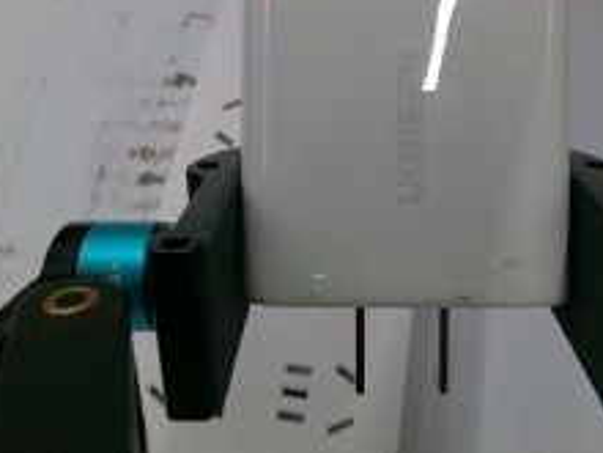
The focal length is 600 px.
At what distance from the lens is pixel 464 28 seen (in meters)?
0.073

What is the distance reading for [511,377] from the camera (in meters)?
0.191

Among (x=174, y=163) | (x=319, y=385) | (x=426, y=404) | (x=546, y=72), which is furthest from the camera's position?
(x=174, y=163)

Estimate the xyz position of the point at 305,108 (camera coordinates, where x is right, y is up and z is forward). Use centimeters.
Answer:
(0.1, 1.5, 7.6)

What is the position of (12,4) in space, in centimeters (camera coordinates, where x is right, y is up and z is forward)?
(-13.5, 10.4, 28.1)

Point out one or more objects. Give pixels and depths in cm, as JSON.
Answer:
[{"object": "white charger", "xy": [401, 127], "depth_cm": 7.5}]

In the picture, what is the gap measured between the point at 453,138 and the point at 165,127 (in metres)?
0.187

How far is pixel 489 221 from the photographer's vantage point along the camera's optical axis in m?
0.077

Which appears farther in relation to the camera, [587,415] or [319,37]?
[587,415]

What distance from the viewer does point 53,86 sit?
10.25 inches

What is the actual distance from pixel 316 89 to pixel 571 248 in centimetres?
4.1

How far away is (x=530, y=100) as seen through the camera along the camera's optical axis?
0.245 feet

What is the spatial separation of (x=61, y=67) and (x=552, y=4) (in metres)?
0.238

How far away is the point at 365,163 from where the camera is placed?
0.248 ft

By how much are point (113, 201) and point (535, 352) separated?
0.164m

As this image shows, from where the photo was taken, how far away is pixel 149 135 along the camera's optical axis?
24.4 cm

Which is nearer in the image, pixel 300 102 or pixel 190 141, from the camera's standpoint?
pixel 300 102

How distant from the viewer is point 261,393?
0.174 m
